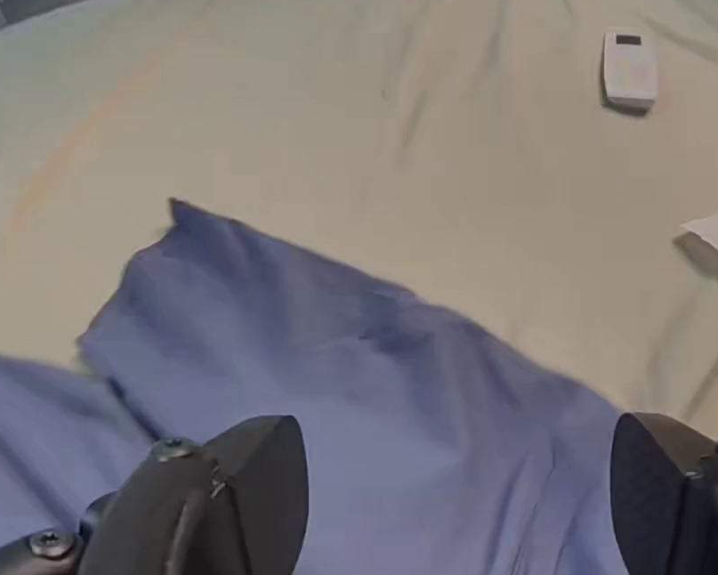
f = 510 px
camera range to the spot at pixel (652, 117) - 14.2 inches.
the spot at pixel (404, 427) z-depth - 9.7 inches.
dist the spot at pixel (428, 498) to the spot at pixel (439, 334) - 3.7 inches.
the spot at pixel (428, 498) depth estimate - 8.7 inches.
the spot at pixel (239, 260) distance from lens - 13.7 inches.
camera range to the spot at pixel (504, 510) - 8.5 inches.
